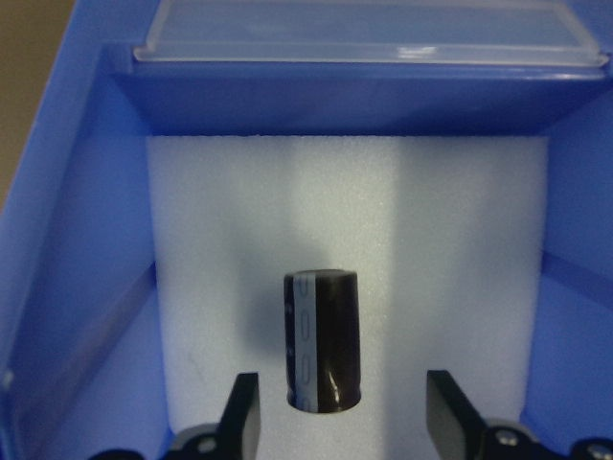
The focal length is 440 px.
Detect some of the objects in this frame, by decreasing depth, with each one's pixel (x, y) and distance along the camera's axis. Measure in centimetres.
- white foam sheet: [442, 237], 21.9 cm
- black cylindrical capacitor: [323, 351], 17.6 cm
- blue plastic bin: [81, 374], 13.4 cm

